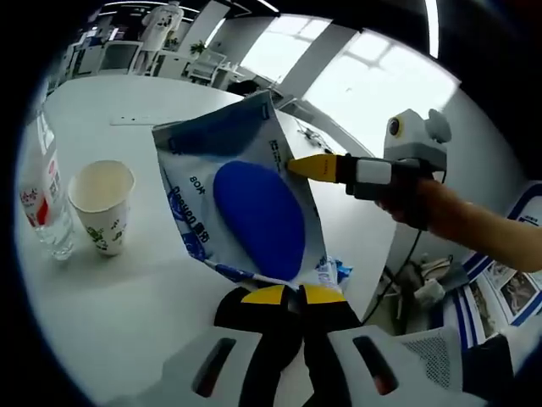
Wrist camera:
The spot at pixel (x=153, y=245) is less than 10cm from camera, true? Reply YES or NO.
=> NO
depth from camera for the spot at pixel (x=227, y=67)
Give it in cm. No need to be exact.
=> 229cm, roughly.
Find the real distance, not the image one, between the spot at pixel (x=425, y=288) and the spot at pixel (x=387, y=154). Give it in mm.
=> The distance is about 1687mm.
